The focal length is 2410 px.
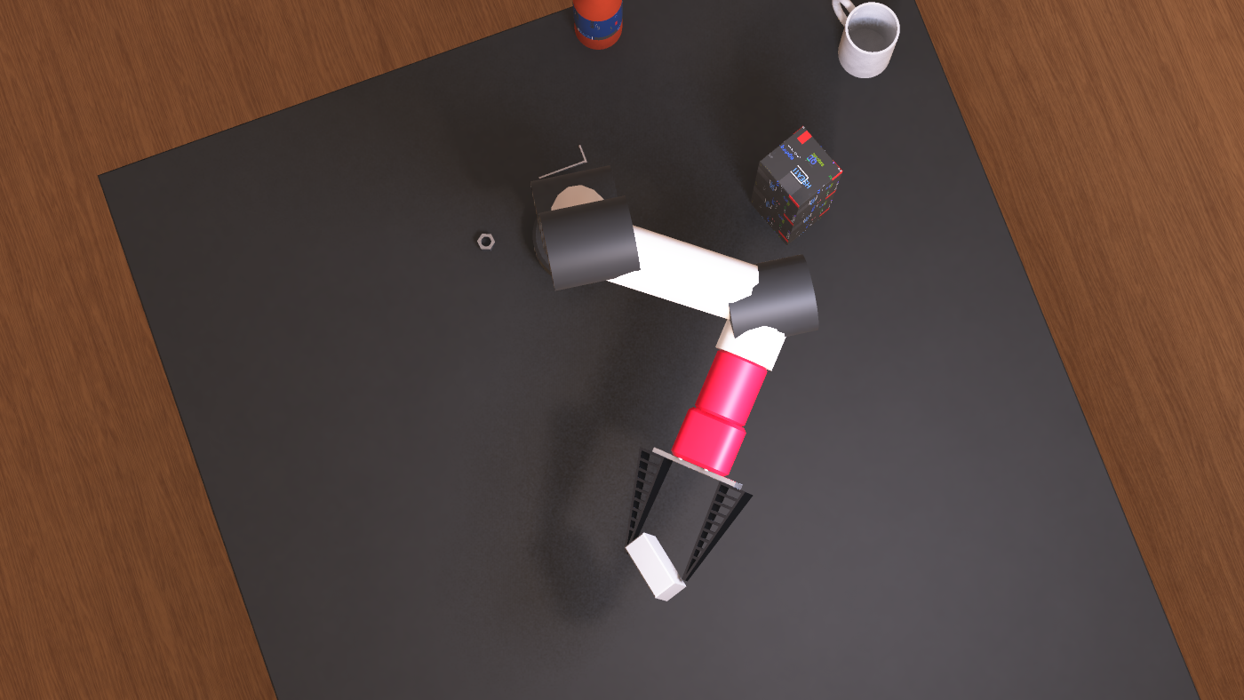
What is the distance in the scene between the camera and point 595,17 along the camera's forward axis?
288.1cm

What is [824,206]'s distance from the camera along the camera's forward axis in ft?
9.535

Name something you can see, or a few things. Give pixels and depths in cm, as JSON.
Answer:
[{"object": "mug", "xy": [866, 37], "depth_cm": 300.8}, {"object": "hex key", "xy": [568, 167], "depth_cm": 298.1}]

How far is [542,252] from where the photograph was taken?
2.930m

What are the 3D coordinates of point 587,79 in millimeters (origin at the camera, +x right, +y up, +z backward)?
(-43, 337, -3003)

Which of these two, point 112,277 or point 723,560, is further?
point 112,277

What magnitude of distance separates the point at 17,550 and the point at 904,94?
66.59 inches

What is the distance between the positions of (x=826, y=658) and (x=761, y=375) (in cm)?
42.4

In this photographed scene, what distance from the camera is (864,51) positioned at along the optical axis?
290.5 cm

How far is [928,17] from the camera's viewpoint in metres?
3.998

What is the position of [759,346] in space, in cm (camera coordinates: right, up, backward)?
(15.0, 0.3, -263.2)

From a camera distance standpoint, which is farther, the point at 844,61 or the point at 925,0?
the point at 925,0

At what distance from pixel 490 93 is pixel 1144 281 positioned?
4.542 ft

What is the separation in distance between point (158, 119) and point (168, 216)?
1038mm

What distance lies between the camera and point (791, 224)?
2.860 m

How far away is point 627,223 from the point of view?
2.559 m

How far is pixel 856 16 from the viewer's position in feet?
9.660

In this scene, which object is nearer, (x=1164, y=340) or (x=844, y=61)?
(x=844, y=61)
